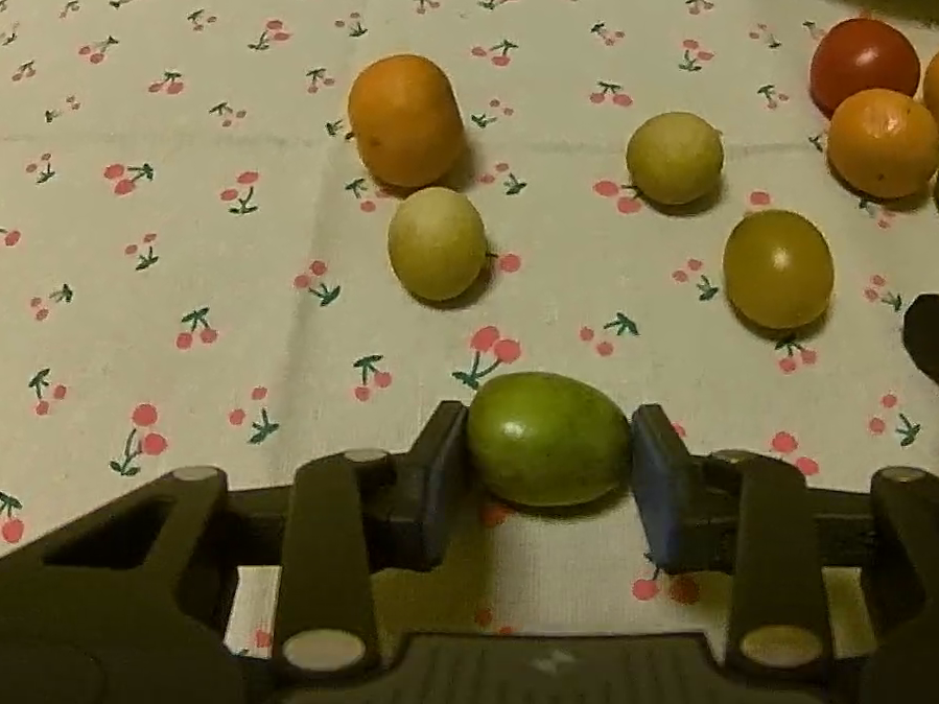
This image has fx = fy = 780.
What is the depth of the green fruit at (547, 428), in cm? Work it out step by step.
Real size ≈ 2.7 cm
Edges: (547, 372), (547, 511)
Apparent size = 511 − 372 = 139 px
Depth = focal length × real size / apparent size = 780 × 2.7 / 139 = 15.2 cm
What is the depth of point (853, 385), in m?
0.18
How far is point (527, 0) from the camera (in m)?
0.29
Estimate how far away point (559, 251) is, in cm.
20.8
